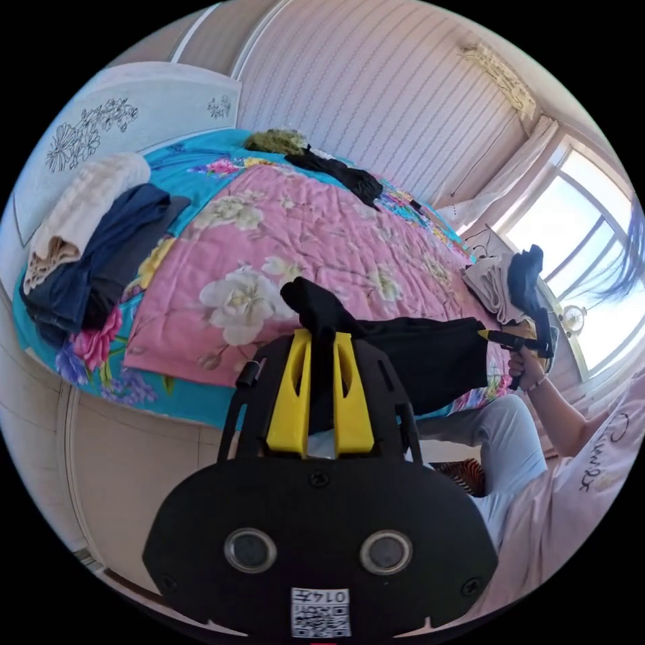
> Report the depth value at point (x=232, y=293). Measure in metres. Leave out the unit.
0.312
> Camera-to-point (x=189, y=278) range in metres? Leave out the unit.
0.295
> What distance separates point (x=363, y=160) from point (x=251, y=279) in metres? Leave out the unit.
2.428
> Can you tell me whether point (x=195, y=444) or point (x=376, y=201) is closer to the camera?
point (x=195, y=444)
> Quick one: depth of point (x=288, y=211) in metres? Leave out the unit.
0.563
